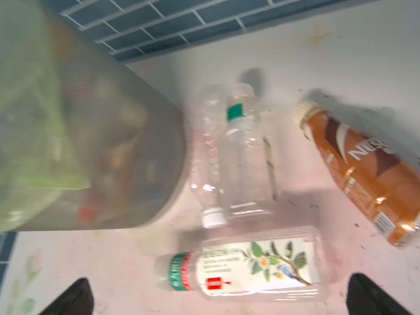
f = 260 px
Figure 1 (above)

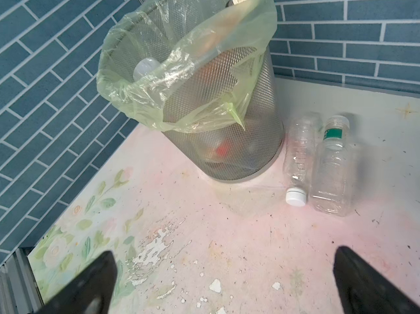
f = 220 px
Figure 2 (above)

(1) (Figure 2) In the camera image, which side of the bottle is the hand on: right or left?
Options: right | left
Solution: left
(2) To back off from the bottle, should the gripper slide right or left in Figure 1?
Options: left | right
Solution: left
